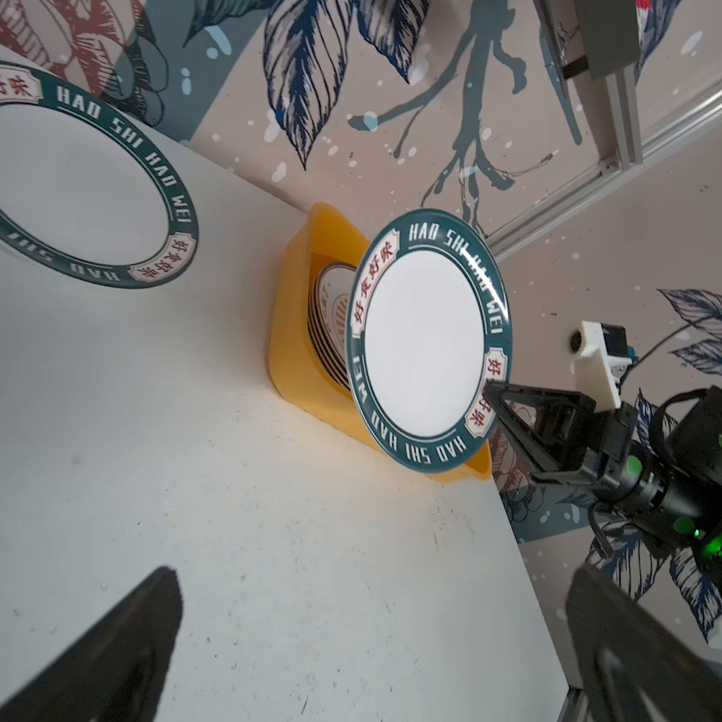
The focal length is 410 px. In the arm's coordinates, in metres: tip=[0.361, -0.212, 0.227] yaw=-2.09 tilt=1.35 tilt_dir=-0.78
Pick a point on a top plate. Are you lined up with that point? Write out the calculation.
Top plate: pixel (429, 317)
Where the gripper would land if lowered vertically: (31, 685)
Gap right in the picture ~ 0.110 m
Gap up in the picture ~ 0.208 m
Picture right, in the arm's axes = (cos(yaw), sin(yaw)) = (cos(-2.09), sin(-2.09)) = (-0.496, -0.868)
Picture up, in the arm's axes = (-sin(yaw), cos(yaw)) = (0.868, -0.496)
Move = gap right * picture right + gap up * picture up = 0.110 * (-0.496, -0.868) + 0.208 * (0.868, -0.496) = (0.126, -0.199) m
Goal = tip + move = (0.361, -0.212) + (0.126, -0.199) = (0.487, -0.411) m
Length of the move = sqrt(0.126**2 + (-0.199)**2) = 0.236 m
Lined up (within 0.02 m)? 0.236 >= 0.02, so no
